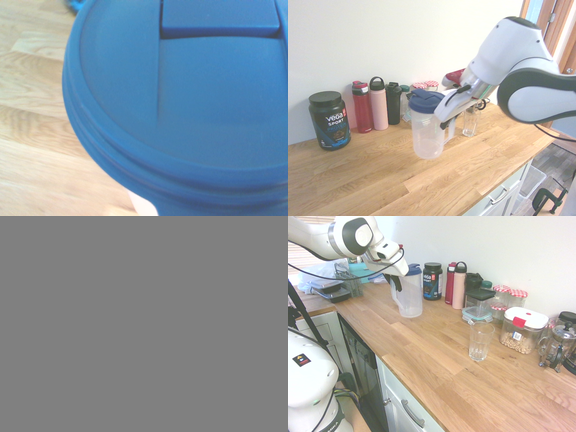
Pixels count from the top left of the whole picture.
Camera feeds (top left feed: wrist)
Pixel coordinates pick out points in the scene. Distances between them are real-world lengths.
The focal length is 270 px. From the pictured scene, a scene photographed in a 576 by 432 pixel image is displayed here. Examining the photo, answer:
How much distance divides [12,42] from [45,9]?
9.1 centimetres

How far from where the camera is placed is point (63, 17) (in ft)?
1.664

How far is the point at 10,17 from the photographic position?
504 millimetres

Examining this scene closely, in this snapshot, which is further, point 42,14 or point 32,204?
point 42,14

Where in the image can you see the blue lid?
(180, 112)

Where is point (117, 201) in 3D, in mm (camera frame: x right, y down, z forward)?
(-35, 124, 352)

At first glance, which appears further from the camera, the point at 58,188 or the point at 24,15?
the point at 24,15

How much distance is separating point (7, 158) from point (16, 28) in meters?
0.242

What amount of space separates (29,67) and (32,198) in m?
0.212

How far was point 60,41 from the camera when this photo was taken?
0.478m

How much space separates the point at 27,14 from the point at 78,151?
0.955 ft

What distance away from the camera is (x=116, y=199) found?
353mm

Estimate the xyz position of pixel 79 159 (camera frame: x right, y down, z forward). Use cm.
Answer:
(-9.0, 7.5, 37.7)

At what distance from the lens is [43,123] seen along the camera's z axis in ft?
1.321

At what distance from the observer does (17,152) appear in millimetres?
382

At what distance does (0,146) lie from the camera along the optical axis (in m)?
0.385

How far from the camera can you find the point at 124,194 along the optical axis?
0.356 metres
